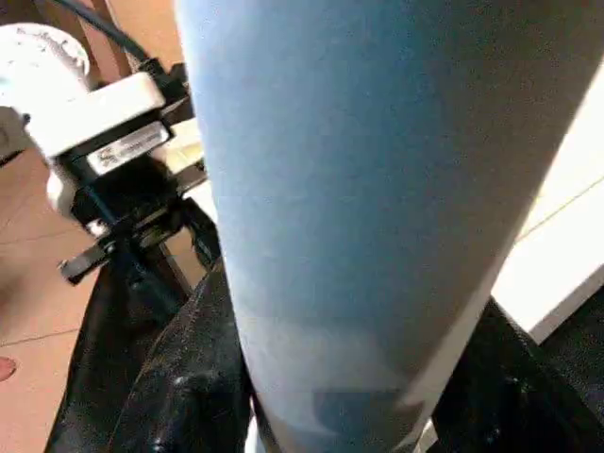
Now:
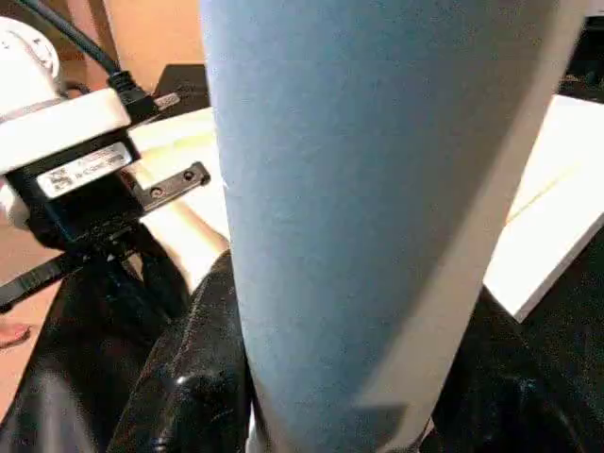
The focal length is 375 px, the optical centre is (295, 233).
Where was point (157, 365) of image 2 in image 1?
on the gripper
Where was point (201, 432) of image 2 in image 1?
on the gripper
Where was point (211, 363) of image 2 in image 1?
on the gripper
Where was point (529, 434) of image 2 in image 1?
on the gripper
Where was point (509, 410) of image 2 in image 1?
on the gripper
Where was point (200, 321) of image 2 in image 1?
on the gripper
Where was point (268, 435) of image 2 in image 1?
on the gripper
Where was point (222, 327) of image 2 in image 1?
on the gripper
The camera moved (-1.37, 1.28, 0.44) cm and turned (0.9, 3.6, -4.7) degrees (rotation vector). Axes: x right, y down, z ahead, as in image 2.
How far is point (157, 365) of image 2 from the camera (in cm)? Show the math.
Same point in image 1: it moves with the camera, so can't triangulate
Depth ~ 6.7 cm
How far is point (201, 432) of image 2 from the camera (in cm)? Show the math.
Same point in image 1: it moves with the camera, so can't triangulate
Depth ~ 6.1 cm
